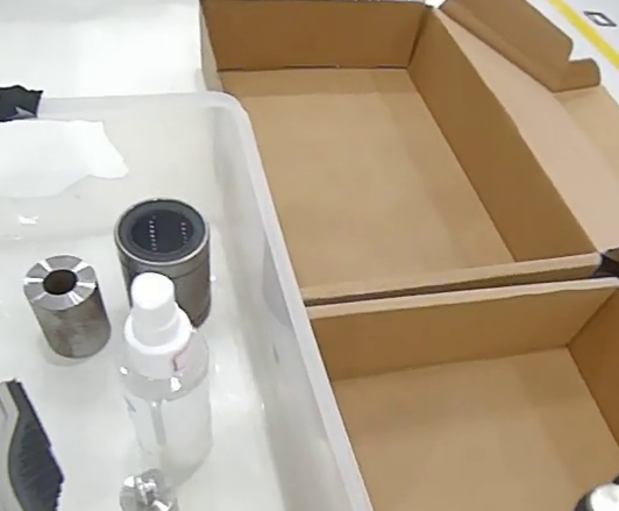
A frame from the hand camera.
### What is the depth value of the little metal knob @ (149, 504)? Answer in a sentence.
The camera is 9.5 inches from the little metal knob @ (149, 504).

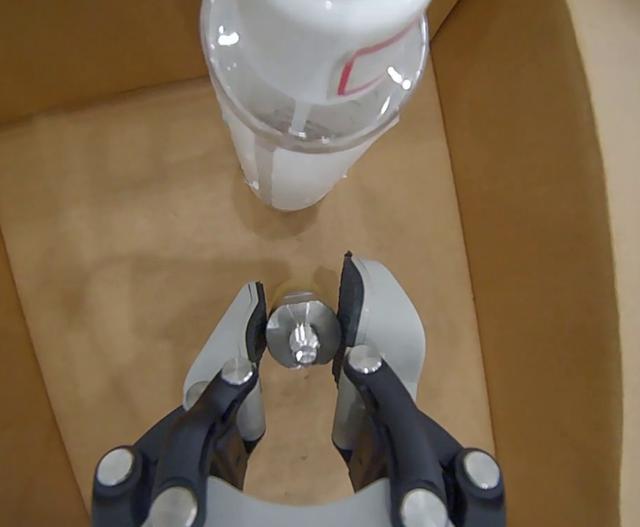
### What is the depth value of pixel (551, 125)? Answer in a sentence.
The camera is 4.3 inches from pixel (551, 125).

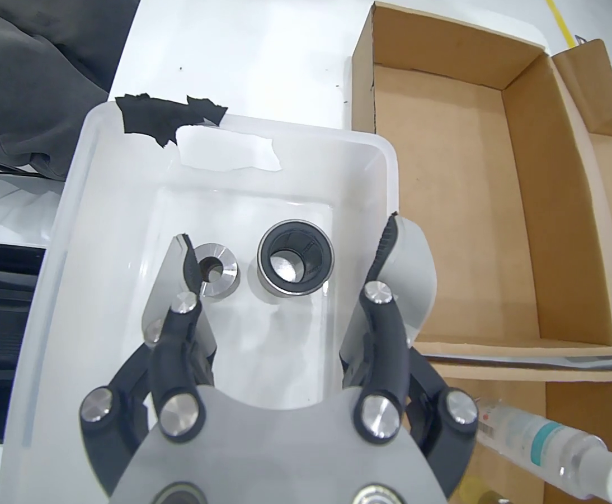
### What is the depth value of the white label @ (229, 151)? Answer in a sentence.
The camera is 7.4 inches from the white label @ (229, 151).

